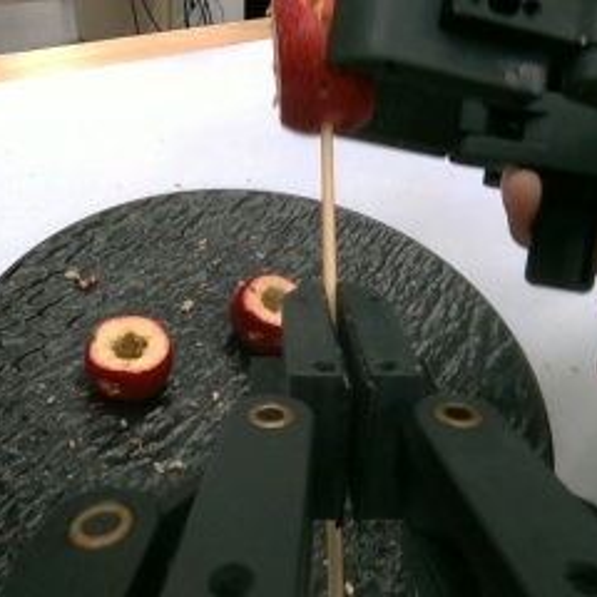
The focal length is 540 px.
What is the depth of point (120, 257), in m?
0.232
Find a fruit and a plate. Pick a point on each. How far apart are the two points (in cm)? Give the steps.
Fruit: at (128, 359), depth ≈ 18.4 cm
Plate: at (33, 441), depth ≈ 16.7 cm
Offset in the image plane ≈ 3.4 cm
Depth offset = 18.4 - 16.7 = 1.7 cm
Straight-line distance = √(offset in the image plane² + depth offset²) = √(3.4² + 1.7²) = 3.8 cm
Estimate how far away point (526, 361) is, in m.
0.209
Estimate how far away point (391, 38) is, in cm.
9.0
